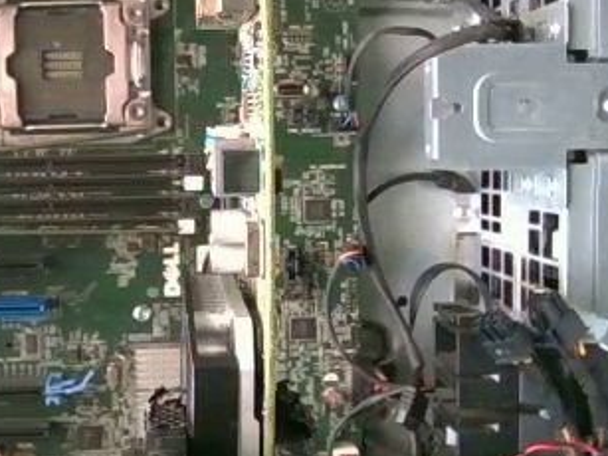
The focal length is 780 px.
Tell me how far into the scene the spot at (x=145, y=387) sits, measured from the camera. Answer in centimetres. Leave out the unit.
37.7

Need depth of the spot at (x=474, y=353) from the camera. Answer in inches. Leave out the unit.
12.9

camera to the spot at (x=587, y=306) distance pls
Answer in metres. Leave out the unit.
0.330

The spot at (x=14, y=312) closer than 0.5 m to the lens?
yes

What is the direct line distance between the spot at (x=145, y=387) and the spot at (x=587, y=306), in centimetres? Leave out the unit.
20.0

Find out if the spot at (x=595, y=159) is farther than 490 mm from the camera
no

